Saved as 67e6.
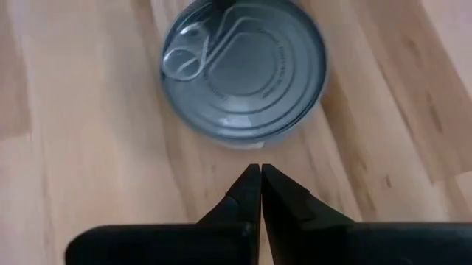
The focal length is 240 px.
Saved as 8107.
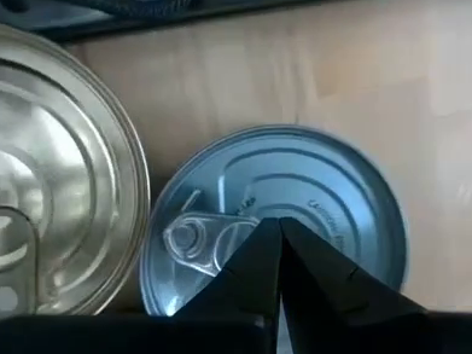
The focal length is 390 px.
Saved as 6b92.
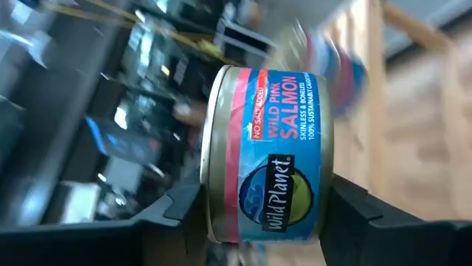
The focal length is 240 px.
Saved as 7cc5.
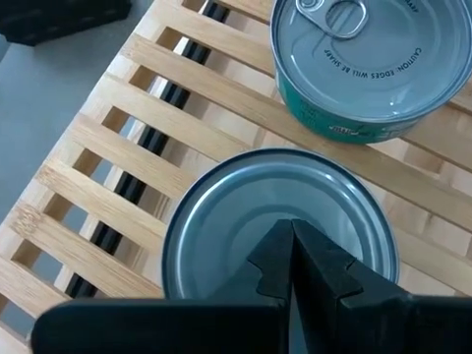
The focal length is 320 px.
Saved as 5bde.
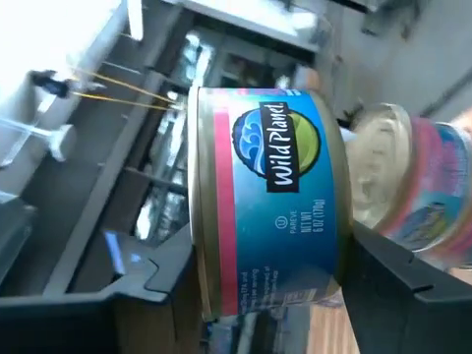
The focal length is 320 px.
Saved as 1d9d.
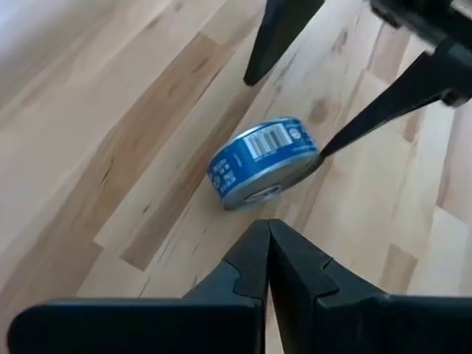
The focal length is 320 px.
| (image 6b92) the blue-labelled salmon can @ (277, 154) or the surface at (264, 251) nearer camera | the blue-labelled salmon can @ (277, 154) |
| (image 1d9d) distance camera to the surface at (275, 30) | 0.189 m |
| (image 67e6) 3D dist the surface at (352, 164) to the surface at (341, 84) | 0.050 m |
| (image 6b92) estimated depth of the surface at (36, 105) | 2.876 m |
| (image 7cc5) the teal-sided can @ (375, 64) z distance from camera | 0.124 m |
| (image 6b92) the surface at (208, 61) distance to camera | 2.488 m |
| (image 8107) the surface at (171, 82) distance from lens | 0.144 m |
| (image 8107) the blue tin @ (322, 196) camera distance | 0.138 m |
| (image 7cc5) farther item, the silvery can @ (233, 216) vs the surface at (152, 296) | the surface at (152, 296) |
